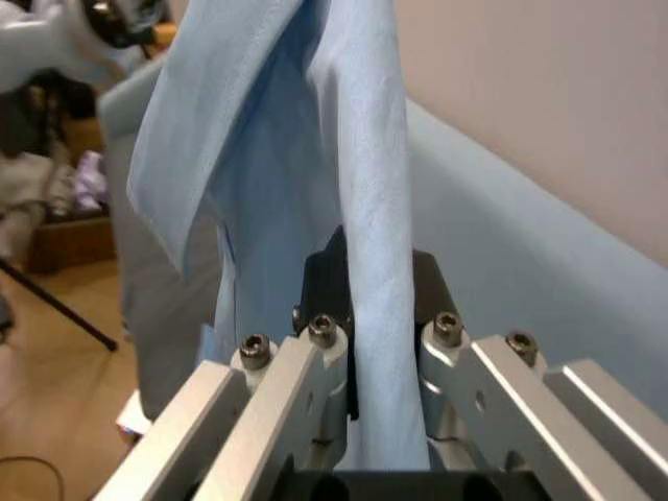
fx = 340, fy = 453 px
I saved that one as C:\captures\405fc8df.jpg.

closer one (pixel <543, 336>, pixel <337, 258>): pixel <337, 258>
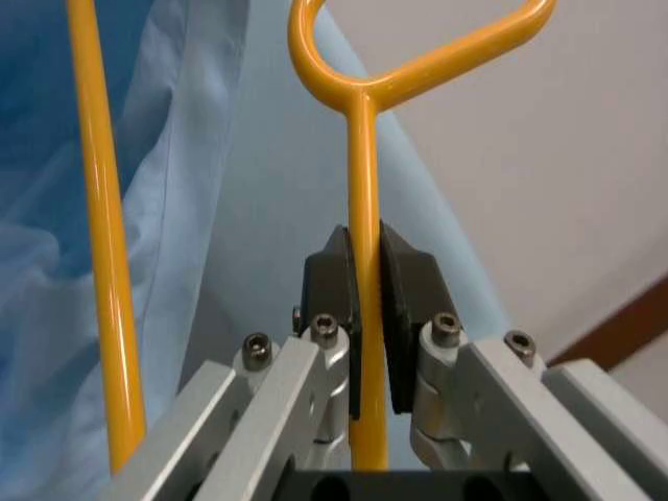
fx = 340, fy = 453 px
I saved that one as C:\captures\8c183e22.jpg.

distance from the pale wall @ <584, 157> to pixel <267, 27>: 53.9 cm
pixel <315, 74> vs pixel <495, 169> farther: pixel <495, 169>
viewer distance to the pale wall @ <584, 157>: 56.1 cm
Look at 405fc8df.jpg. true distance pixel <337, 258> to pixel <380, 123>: 3.7 cm
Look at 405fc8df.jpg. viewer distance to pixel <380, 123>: 10.9 cm
